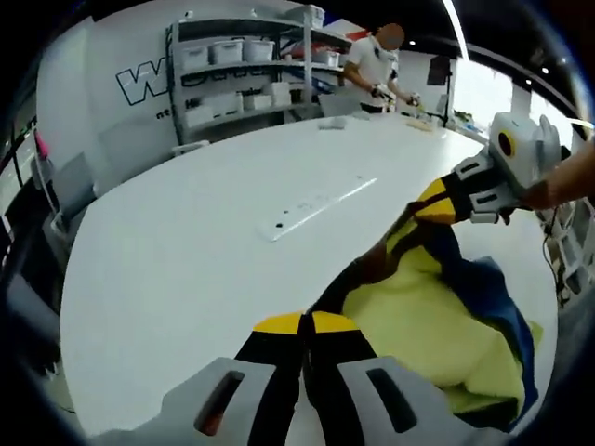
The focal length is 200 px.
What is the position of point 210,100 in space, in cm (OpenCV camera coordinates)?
(-93.0, -124.2, 159.0)

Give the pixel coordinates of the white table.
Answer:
[186,242]

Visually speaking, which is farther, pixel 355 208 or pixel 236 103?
pixel 236 103

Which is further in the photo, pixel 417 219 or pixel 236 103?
pixel 236 103

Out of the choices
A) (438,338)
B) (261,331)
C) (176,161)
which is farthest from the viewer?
(176,161)

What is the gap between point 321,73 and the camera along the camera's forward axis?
2625 mm

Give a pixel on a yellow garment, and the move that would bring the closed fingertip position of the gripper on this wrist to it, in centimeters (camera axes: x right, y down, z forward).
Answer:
[438,325], offset (15.0, 6.1, 2.7)

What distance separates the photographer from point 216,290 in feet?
0.679

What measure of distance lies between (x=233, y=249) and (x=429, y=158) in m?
0.675

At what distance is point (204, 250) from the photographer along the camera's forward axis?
0.840 ft

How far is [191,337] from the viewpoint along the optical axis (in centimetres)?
15.7

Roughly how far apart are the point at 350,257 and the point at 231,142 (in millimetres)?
645

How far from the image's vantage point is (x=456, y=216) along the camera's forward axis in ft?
0.509

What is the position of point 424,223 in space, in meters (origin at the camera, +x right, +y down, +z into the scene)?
(0.147, 0.002, 0.203)

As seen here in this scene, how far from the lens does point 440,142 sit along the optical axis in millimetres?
782

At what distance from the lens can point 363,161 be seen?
19.57 inches

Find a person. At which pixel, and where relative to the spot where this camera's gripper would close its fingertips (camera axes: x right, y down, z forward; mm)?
[376, 60], offset (582, -1280, 921)

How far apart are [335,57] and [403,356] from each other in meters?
3.091

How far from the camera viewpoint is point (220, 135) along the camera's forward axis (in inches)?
82.41

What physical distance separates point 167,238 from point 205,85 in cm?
236.1
